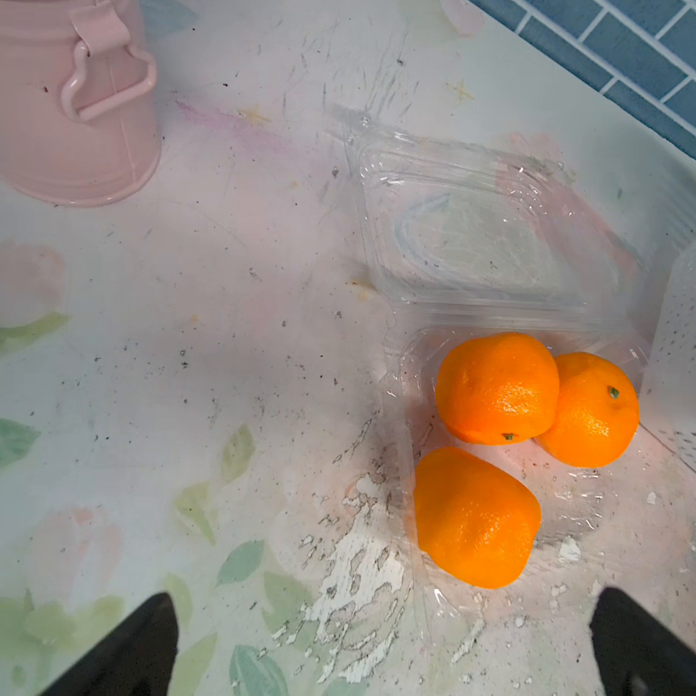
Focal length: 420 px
Prompt: Coming at the pink cup from the same side as the lid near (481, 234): is that the right or left in the camera image?
Response: right

Prompt: In a horizontally flipped copy of this photo, which side would the lid be on compared with the pink cup, left or right?
Response: left

Prompt: Suppose the photo is turned upside down. Does the lid end up nearer the bottom than the pink cup?
Response: no

